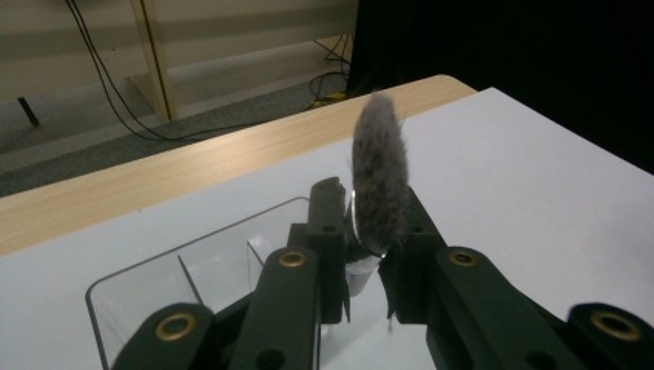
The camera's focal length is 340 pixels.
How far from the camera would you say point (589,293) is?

318 mm

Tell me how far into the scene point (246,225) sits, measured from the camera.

202 mm

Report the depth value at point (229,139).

444 mm

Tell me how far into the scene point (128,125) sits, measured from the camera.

1454 mm

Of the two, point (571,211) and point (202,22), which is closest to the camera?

point (571,211)

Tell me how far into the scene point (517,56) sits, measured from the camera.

1037 mm

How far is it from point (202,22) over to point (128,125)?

556 mm

